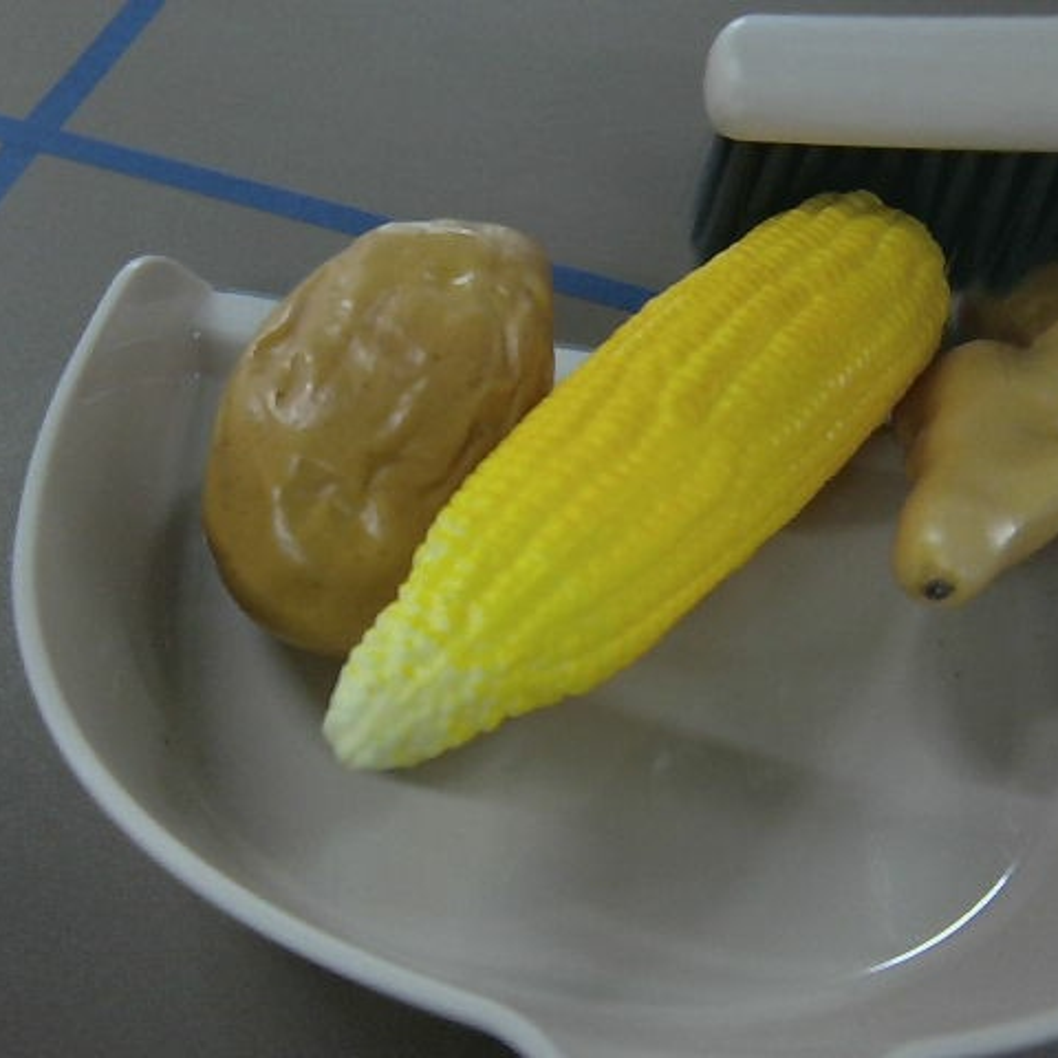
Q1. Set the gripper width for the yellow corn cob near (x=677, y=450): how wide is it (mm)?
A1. 46 mm

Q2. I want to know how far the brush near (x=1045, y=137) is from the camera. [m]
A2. 0.204 m

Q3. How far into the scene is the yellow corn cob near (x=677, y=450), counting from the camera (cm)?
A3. 18.4 cm

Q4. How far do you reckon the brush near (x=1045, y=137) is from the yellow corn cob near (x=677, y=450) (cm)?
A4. 10.2 cm

